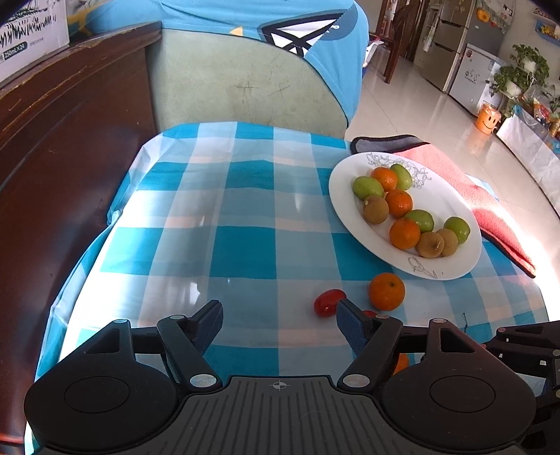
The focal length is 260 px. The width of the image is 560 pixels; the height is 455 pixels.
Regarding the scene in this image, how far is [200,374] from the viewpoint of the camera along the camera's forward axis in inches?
2.43

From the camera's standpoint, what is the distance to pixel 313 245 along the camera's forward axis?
0.243 m

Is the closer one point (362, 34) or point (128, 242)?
point (128, 242)

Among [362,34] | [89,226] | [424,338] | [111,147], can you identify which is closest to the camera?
[424,338]

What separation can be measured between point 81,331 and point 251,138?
32.1cm

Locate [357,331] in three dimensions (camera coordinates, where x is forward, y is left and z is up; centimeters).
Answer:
(10.4, -3.3, -3.9)

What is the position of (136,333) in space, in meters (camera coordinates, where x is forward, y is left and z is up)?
(0.085, 0.056, -0.035)

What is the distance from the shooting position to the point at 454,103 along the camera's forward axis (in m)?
2.016

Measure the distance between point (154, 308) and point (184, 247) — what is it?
64 mm

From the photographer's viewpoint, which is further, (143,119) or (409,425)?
(143,119)

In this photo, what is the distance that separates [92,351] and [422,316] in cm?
23.7

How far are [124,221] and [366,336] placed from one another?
255mm

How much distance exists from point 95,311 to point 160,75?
32.9 centimetres

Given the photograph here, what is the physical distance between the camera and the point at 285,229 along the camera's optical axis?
9.94 inches

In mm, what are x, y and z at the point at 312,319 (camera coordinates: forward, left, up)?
(196, -24, -60)

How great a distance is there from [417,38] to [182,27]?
4317 millimetres

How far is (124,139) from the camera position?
261mm

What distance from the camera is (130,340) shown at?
7.5cm

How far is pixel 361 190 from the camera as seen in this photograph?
0.895 feet

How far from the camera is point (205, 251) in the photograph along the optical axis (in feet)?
0.742

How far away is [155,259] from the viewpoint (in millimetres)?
216

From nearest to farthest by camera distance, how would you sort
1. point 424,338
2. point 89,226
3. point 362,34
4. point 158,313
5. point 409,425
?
point 409,425, point 424,338, point 158,313, point 89,226, point 362,34

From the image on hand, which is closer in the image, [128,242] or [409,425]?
[409,425]
